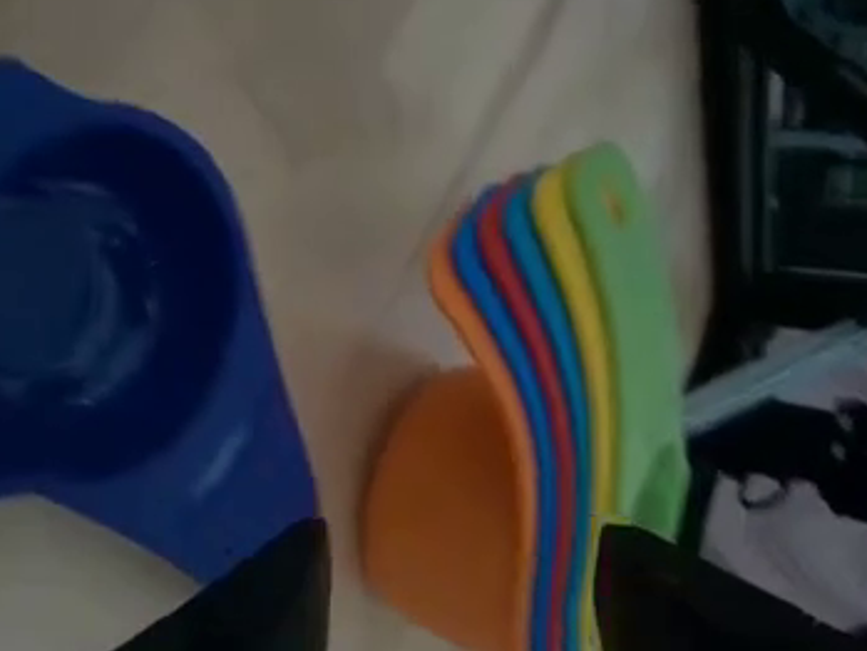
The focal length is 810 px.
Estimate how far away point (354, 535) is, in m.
0.217
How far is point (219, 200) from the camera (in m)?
0.124
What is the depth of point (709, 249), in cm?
51.1
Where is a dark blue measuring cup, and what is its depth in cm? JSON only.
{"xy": [83, 334], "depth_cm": 12.5}
